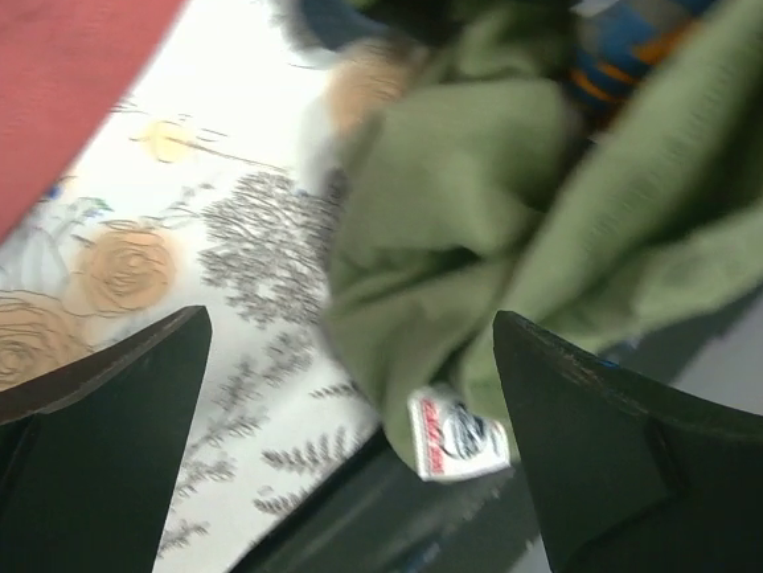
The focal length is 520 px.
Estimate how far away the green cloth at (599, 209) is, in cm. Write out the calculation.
Actual size: about 11.3 cm
Opposite edges: (484, 8), (664, 323)
Size in the image = sqrt((664 - 484)^2 + (323 - 8)^2) = 363 px
Distance = focal length * actual size / size in the image = 520 * 11.3 / 363 = 16.2 cm
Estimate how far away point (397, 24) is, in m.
0.169
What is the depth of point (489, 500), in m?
0.259
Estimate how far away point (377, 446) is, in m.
0.224
